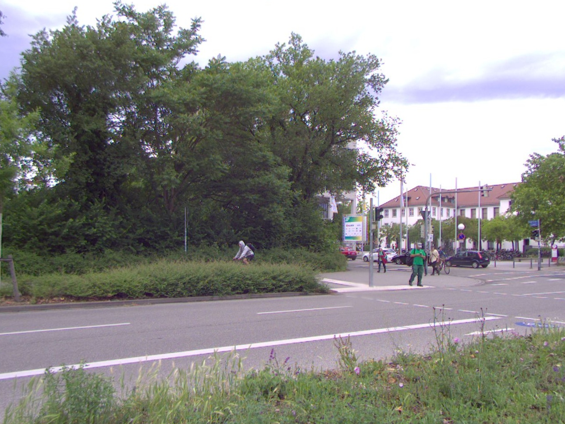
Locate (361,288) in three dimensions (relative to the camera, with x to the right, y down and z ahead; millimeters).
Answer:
(2880, 2704, 16061)

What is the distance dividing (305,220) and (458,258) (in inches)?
836

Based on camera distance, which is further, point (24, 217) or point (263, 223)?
point (263, 223)

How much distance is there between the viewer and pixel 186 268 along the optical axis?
12.8m

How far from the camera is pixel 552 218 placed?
40.3m

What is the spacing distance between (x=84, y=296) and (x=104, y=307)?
1.39m

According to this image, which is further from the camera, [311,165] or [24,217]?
[311,165]

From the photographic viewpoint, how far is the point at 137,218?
19786 millimetres

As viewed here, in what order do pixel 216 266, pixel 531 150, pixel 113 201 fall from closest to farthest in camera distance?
1. pixel 216 266
2. pixel 113 201
3. pixel 531 150

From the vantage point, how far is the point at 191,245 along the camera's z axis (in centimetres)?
2013

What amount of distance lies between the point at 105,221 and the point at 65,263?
8.78 ft

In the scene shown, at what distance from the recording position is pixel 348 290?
14996 millimetres

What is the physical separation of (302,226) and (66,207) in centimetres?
1271

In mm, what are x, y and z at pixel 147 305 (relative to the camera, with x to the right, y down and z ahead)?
(-3368, 2226, 10390)

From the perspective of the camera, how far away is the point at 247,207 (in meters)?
26.5

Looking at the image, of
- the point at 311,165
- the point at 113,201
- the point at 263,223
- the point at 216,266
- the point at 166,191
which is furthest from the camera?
the point at 311,165

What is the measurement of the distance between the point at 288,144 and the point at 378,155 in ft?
28.9

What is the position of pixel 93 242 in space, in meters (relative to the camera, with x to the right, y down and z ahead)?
(-8.19, 1.25, 18.01)

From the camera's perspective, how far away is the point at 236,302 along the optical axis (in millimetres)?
11389

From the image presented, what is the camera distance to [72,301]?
34.6 ft

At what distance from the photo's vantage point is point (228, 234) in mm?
21852

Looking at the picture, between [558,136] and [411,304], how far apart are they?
128 ft

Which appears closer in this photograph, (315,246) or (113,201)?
(113,201)
